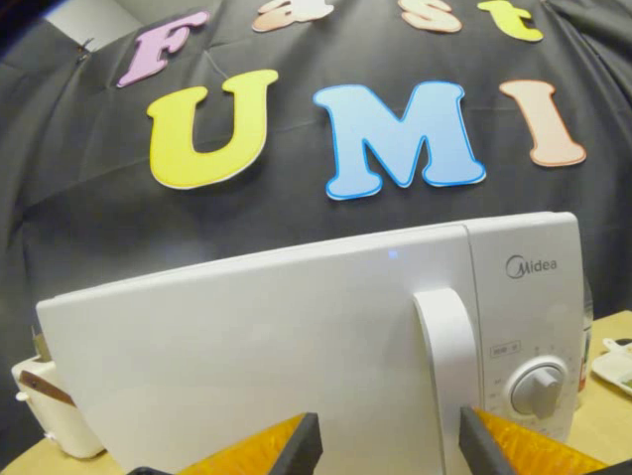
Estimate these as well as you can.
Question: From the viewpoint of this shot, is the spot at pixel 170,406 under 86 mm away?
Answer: no

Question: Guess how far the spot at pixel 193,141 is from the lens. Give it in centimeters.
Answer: 71.4 cm

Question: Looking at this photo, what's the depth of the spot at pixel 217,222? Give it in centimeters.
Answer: 67.8 cm

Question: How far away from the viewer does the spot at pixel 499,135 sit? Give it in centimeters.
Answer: 65.3 cm

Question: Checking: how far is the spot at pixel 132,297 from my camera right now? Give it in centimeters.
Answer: 18.3 cm

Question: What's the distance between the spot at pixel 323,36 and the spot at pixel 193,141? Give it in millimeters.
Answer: 489 mm

